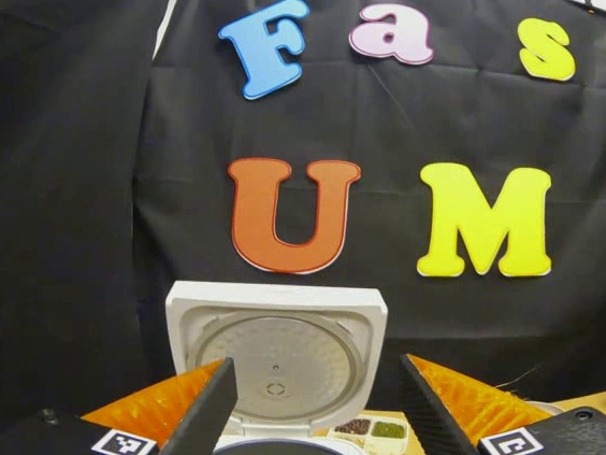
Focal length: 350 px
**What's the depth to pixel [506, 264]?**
67.2 cm

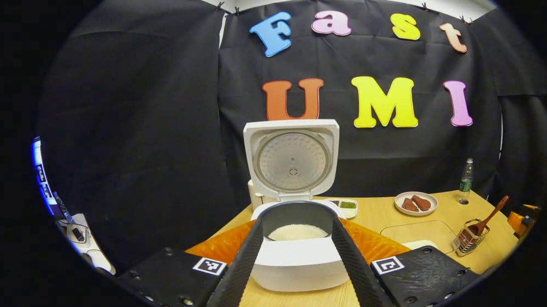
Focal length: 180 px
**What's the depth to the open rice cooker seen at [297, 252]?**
22.4 cm

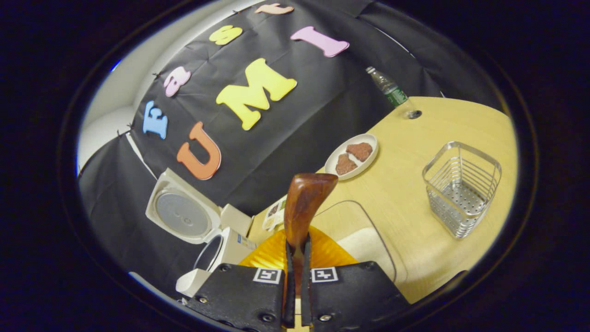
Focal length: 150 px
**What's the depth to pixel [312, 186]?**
9.4 cm

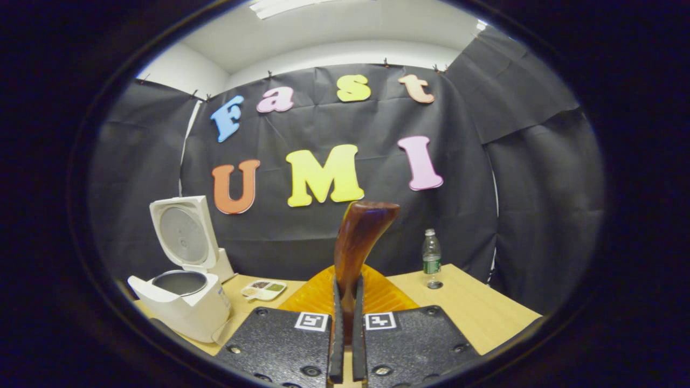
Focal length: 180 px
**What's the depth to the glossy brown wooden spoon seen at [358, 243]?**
9.8 cm

